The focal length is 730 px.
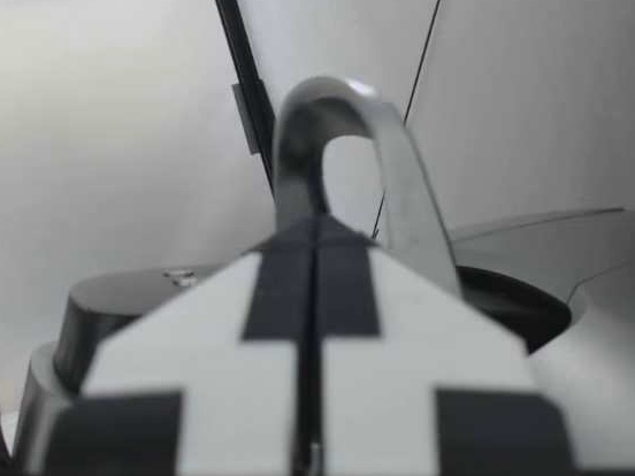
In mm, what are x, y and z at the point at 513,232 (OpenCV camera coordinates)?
(89, -2, 333)

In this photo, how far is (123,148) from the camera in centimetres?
86.2

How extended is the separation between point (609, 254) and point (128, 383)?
0.819 ft

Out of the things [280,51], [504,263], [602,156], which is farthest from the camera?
[280,51]

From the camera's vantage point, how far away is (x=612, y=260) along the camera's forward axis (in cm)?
27.3

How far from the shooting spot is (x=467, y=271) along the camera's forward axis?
0.300 m

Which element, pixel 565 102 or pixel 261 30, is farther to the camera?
pixel 261 30

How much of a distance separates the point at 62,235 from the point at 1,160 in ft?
0.372

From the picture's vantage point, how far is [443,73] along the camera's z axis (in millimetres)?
518

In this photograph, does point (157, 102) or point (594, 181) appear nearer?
point (594, 181)

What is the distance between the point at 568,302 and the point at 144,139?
0.689 metres

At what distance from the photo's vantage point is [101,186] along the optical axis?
2.879ft

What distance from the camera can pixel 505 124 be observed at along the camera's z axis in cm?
47.8

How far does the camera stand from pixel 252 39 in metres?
0.813

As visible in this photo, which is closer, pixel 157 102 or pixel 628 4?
pixel 628 4

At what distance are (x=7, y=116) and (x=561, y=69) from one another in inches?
26.31

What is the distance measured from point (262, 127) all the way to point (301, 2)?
17.6 centimetres

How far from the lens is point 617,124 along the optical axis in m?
0.392

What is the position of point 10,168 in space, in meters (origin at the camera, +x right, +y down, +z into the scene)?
(-0.368, -0.084, 0.873)

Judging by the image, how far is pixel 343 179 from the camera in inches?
28.60

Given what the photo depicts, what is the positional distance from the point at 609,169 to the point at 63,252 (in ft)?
2.271

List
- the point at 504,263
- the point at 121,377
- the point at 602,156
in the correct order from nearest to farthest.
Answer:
the point at 121,377 < the point at 504,263 < the point at 602,156

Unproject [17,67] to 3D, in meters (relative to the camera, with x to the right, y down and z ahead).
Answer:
(-0.345, -0.197, 0.838)
